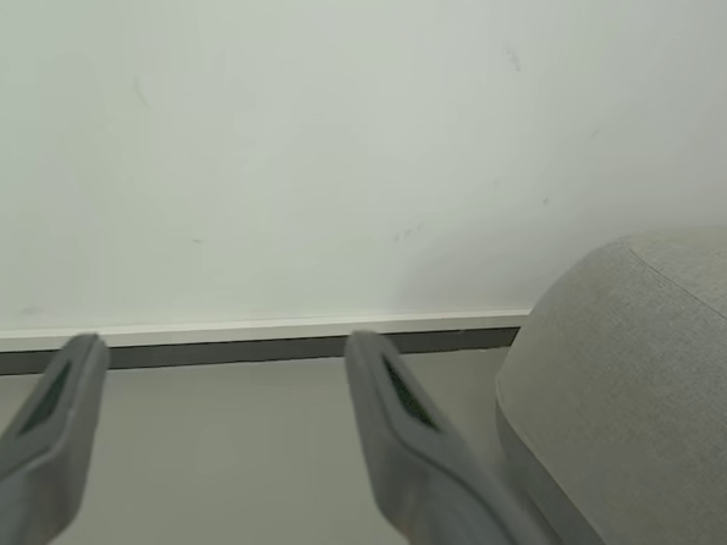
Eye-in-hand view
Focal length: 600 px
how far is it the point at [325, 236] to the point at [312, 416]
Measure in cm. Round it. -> That's roughly 24 centimeters.
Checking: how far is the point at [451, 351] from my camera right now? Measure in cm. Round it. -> Maybe 98 centimeters.
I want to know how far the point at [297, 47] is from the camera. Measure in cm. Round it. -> It's roughly 64 centimeters from the lens.
